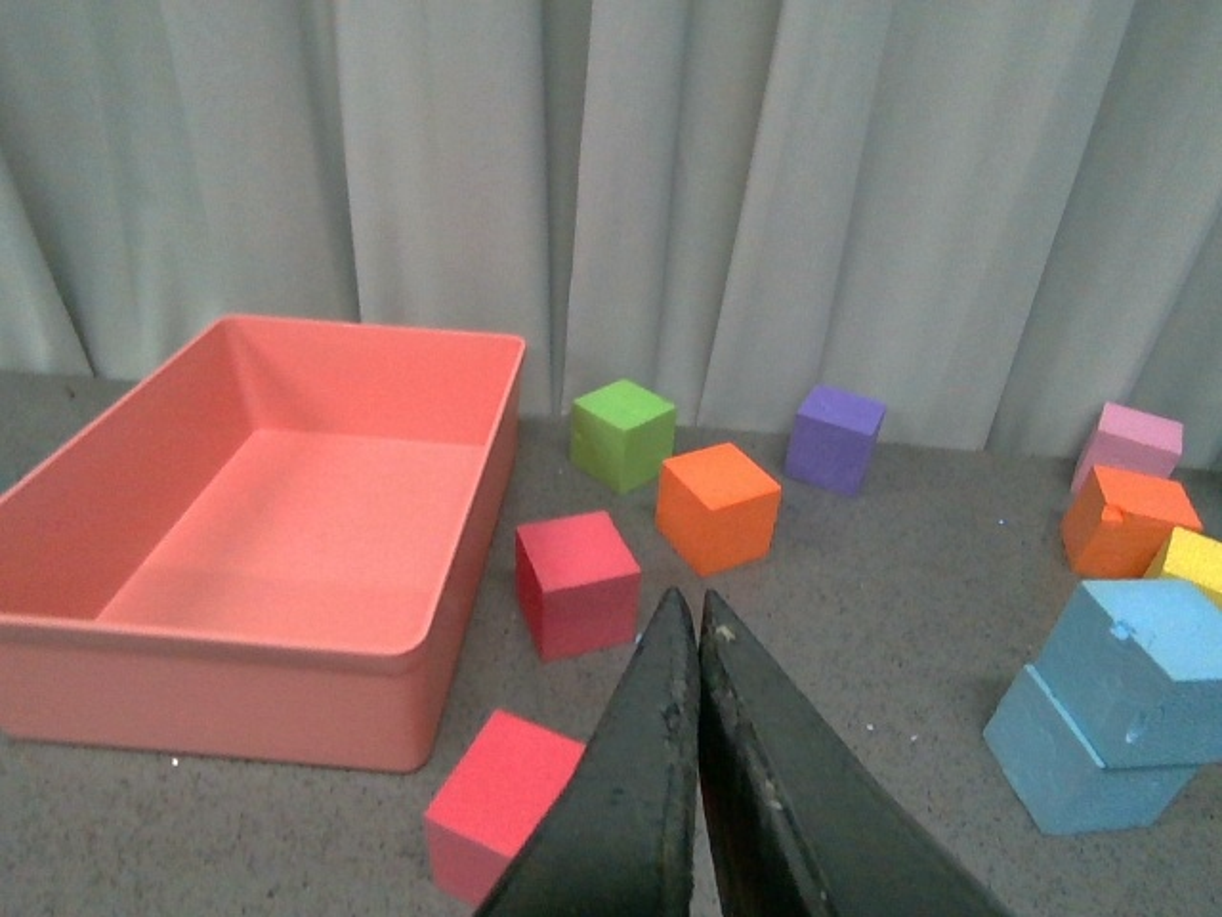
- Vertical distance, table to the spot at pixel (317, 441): 0cm
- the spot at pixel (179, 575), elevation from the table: 0cm
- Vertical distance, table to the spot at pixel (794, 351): 9cm
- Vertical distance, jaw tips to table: 28cm
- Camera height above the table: 35cm
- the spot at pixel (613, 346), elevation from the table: 8cm
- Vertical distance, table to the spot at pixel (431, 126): 24cm
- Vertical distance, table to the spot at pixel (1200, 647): 12cm
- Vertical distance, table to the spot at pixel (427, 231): 16cm
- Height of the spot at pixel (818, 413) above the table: 6cm
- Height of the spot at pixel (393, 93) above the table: 27cm
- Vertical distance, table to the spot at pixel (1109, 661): 10cm
